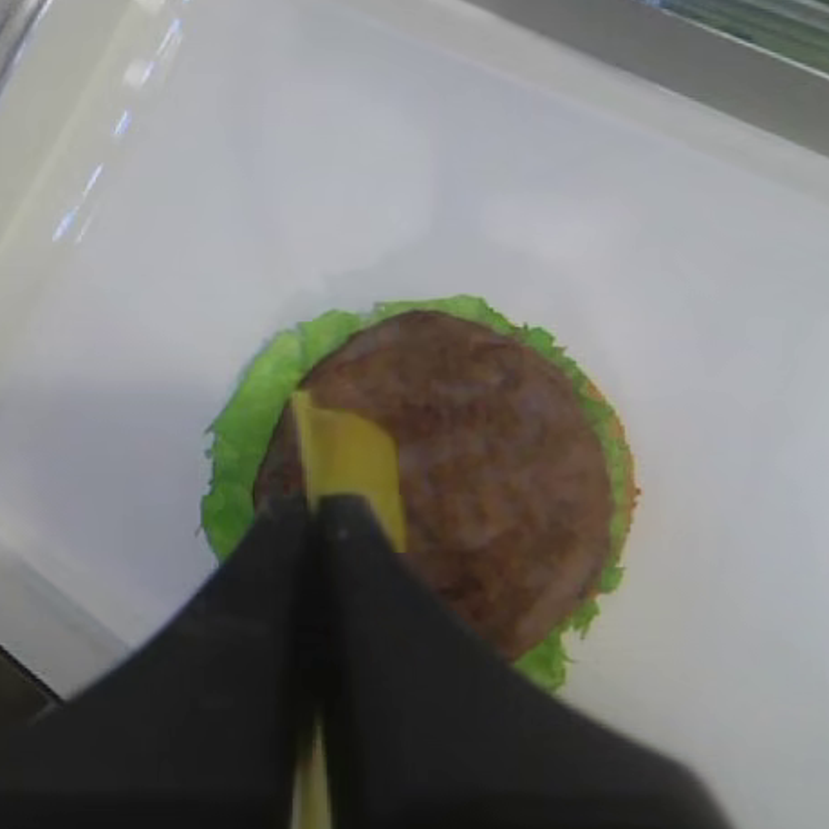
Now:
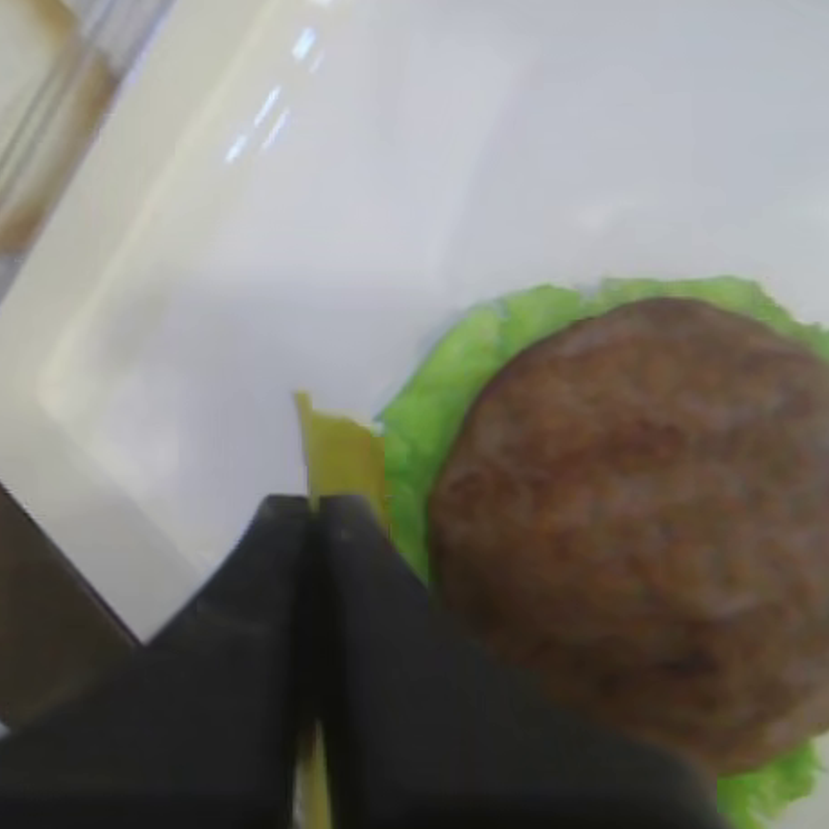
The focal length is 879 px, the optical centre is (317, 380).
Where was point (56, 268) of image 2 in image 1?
out of view
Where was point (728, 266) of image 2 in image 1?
[471, 286]
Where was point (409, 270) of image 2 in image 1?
[227, 307]
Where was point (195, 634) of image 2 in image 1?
on the gripper
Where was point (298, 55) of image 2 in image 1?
[117, 135]
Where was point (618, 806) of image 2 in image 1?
on the gripper
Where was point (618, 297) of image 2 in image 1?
[384, 314]
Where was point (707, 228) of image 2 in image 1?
[453, 258]
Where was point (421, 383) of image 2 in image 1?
[242, 397]
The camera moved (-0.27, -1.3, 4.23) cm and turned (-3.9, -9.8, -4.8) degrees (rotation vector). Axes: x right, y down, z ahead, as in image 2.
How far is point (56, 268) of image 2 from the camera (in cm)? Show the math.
Same point in image 1: out of view, so can't triangulate
Estimated depth: about 27.7 cm
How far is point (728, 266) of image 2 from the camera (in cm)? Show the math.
Same point in image 1: (471, 286)
Lens distortion: small
Corrected for the turn = (471, 286) rotated by (3.9, 9.8, 4.8) degrees = (645, 239)
Shift in x = 645 - 728 = -83 px
Pixels from centre = 645 - 317 = 328 px
Depth = (focal length * move right - pixels from centre * move ahead) / shift = (879 * (-0.27) - 328 * 4.23) / (-83) = (-237.33 - 1387.44) / (-83) = -1624.77 / (-83) = 19.6 cm
